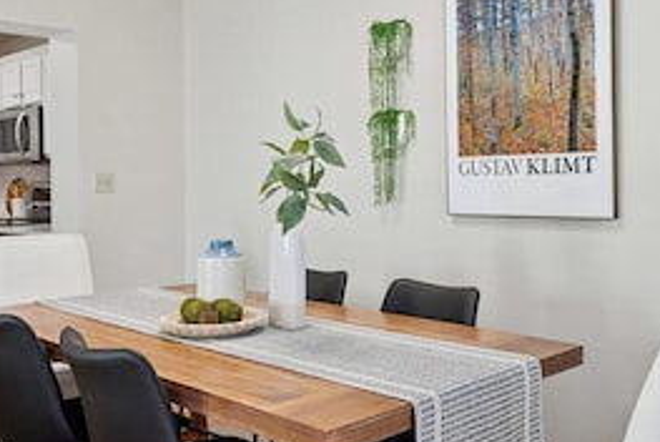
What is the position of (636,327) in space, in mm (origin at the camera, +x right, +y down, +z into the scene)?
(1121, 386, 2739)

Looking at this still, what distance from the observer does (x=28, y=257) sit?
3233 millimetres

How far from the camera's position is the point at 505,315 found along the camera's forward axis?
318 cm

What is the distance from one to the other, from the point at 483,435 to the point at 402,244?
6.32 ft

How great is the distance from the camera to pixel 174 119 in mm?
4897

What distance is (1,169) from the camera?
7.11 meters

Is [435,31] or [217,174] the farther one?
[217,174]

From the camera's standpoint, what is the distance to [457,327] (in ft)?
7.70

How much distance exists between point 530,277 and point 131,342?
5.30 ft

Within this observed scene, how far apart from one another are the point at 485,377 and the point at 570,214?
1.33 metres

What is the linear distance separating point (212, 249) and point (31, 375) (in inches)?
25.1

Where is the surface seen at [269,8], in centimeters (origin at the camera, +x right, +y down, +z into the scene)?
(-32, -118, 427)

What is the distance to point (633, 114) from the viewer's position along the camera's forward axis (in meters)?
2.70

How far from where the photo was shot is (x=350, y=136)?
3.82 meters

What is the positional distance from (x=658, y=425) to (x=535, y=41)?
201 centimetres

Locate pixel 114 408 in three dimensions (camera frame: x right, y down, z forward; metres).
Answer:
(-0.44, 0.38, 1.67)

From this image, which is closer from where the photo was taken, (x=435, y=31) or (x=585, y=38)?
(x=585, y=38)

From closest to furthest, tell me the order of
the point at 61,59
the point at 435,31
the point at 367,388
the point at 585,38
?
the point at 367,388 < the point at 585,38 < the point at 435,31 < the point at 61,59

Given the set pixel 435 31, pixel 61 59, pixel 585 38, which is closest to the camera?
pixel 585 38

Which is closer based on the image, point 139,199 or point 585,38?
point 585,38

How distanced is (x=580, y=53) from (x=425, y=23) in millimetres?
833

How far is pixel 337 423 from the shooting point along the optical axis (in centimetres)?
148

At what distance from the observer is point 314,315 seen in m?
2.58
